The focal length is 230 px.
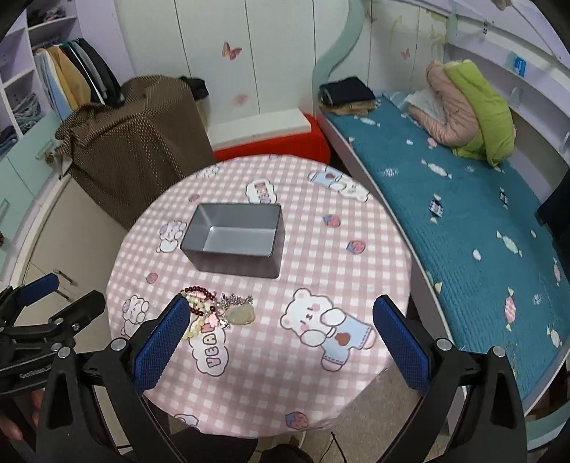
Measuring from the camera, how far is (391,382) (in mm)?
783

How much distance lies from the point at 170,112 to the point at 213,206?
0.671m

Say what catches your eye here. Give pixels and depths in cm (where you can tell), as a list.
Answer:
- cream bead bracelet (193, 331)
- empty grey metal tin (237, 239): 39.2 cm
- dark red bead bracelet (198, 290)
- teal sheet (465, 222): 68.7 cm
- pale pendant (241, 313): 30.3 cm

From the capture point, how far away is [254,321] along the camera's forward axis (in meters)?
0.304

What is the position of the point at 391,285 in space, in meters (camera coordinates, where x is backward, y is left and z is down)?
(-0.314, -0.162, 0.081)

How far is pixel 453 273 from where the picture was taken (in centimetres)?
57.7

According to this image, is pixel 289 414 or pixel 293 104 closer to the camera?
pixel 289 414

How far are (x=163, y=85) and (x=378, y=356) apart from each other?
116.8 cm

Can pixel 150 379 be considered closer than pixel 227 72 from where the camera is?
Yes

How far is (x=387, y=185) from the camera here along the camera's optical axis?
83.4cm

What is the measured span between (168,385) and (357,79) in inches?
63.88

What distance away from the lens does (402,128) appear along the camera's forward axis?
1111 mm

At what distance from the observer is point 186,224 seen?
0.428 m

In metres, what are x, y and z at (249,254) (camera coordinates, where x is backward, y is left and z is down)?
(-0.294, 0.047, 0.030)

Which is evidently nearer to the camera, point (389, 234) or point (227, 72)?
point (389, 234)

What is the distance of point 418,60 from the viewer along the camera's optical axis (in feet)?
3.677

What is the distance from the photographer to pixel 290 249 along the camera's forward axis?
372 millimetres

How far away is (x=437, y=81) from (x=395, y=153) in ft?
2.017
